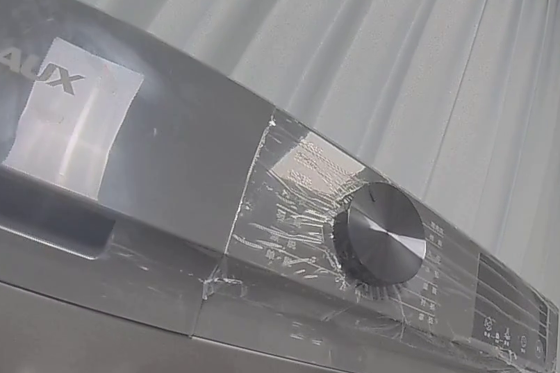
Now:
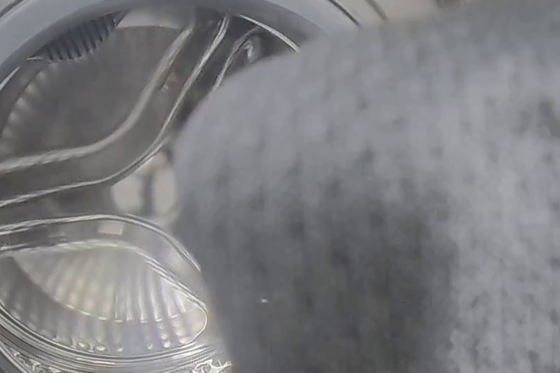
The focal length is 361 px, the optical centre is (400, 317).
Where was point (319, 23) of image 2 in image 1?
out of view
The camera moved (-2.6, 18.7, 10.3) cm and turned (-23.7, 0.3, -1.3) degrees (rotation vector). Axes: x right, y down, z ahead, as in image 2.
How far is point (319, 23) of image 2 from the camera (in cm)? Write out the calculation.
In image 1: out of view, so can't triangulate
Depth by eye ≈ 14.8 cm
